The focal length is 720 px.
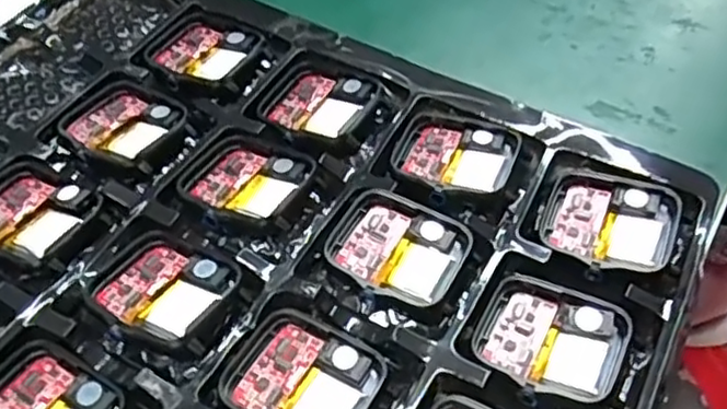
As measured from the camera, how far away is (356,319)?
8.94 inches

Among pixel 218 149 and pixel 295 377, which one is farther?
pixel 218 149

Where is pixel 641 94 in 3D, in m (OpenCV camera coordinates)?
(0.123, -0.049, 0.319)

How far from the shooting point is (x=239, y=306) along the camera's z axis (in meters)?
0.226

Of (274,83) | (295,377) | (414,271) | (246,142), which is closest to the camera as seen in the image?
(295,377)

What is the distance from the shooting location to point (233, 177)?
0.256 metres

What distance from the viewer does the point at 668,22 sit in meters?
0.351

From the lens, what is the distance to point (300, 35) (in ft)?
0.980

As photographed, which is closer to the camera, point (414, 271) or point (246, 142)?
point (414, 271)

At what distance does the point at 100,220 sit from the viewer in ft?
0.801

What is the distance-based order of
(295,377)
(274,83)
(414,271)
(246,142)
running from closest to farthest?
(295,377) < (414,271) < (246,142) < (274,83)

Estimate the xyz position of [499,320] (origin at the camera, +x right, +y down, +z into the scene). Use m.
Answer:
(0.043, 0.036, 0.225)

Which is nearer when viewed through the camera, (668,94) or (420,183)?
(420,183)

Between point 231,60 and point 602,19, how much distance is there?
182 mm

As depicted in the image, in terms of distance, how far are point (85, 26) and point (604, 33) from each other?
23.8 cm

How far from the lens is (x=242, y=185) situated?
25.3cm

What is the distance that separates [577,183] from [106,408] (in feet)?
0.561

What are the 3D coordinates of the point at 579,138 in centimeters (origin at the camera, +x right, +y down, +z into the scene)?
(7.8, -2.4, 26.2)

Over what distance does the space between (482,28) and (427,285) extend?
0.532 feet

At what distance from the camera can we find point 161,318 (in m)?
0.222

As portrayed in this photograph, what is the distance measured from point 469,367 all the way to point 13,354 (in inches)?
5.31

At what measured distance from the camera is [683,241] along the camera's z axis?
24.7 cm

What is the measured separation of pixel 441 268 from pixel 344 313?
3.5 centimetres
